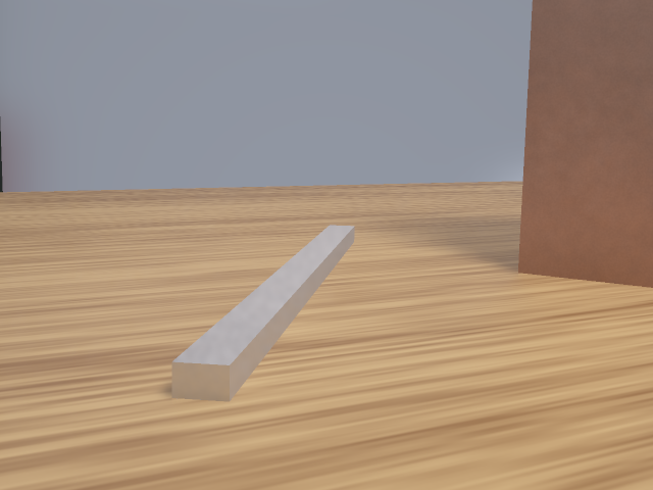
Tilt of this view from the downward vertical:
82 degrees
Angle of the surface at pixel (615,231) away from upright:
0 degrees
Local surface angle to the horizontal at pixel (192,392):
90 degrees
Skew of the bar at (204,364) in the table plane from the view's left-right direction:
82 degrees
